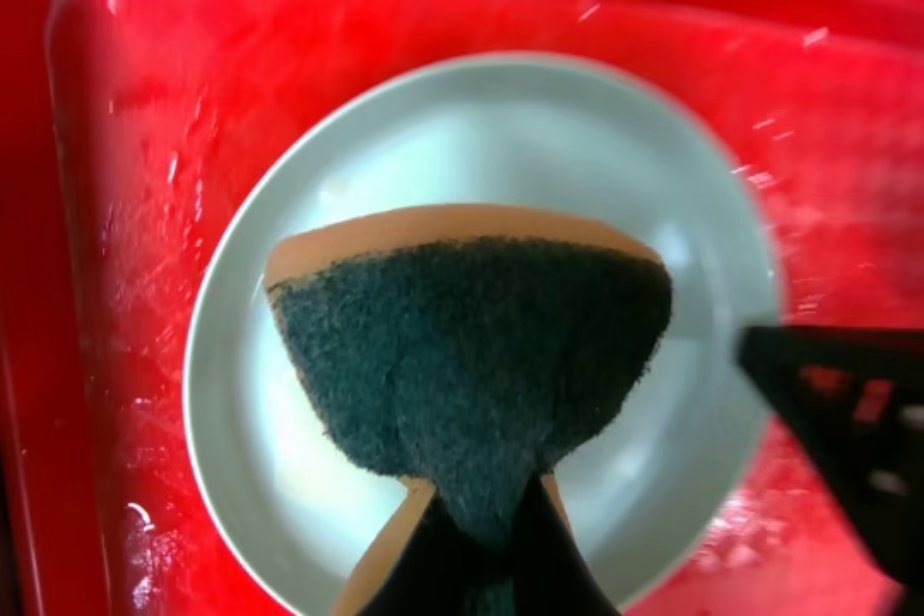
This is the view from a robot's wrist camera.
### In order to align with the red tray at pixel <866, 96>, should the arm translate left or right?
Right.

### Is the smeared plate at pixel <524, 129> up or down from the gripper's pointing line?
Up.

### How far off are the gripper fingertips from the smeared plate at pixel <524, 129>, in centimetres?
11.6 centimetres.

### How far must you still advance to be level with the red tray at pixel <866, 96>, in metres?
0.155 metres.

